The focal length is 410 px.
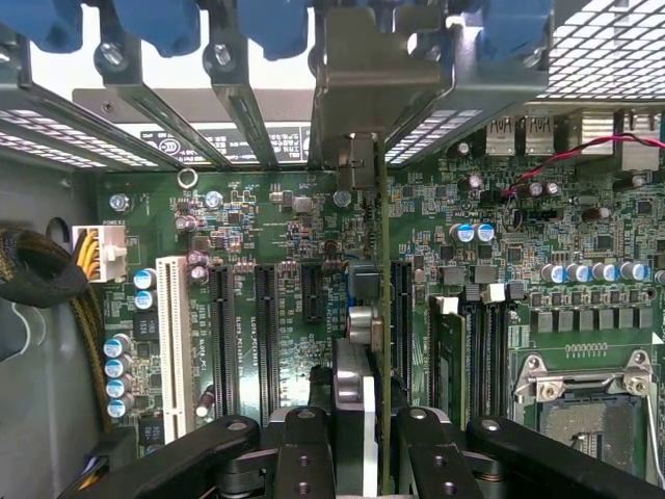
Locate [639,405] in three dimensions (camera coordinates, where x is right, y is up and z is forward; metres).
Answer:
(0.154, -0.076, 0.203)

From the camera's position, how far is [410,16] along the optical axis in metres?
0.08

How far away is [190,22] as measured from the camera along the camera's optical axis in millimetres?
68

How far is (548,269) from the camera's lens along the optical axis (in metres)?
0.19

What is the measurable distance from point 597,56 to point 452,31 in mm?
67

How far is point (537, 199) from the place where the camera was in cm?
19.3

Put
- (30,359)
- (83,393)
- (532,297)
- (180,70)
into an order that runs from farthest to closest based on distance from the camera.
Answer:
(532,297) > (83,393) > (30,359) > (180,70)

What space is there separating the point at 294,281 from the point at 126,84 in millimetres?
122

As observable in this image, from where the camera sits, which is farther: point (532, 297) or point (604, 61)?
point (532, 297)

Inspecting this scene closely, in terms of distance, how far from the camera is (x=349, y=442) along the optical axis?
10.6cm

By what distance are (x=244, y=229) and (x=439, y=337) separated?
10.2 centimetres

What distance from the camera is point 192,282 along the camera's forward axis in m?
0.18

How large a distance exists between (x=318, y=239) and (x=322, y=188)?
0.077 feet

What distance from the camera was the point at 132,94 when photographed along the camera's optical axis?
0.275 ft

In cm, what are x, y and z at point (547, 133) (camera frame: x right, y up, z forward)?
(9.5, 5.3, 17.8)

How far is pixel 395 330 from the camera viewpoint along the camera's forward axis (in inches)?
7.43

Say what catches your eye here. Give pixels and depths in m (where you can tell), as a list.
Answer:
- CPU socket (587, 400): 0.201 m
- gpu (384, 301)
- upright memory module (449, 353): 0.178 m
